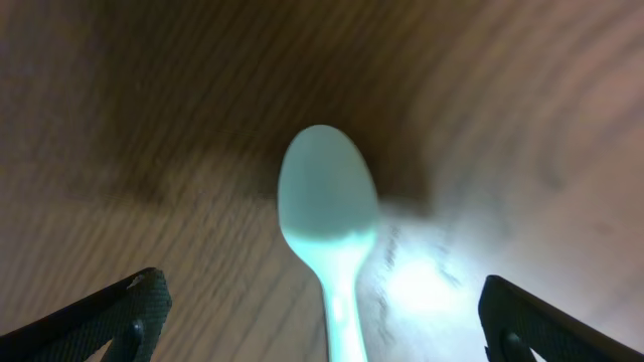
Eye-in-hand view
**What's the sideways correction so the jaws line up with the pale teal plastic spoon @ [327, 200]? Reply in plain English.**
It comes to 0.3 cm right.

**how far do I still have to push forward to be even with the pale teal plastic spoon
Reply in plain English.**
2.6 cm in the pointing direction.

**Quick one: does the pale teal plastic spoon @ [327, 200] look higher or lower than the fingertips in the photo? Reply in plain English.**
The pale teal plastic spoon @ [327, 200] is higher in the photo.

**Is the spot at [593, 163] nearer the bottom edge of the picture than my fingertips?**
No.

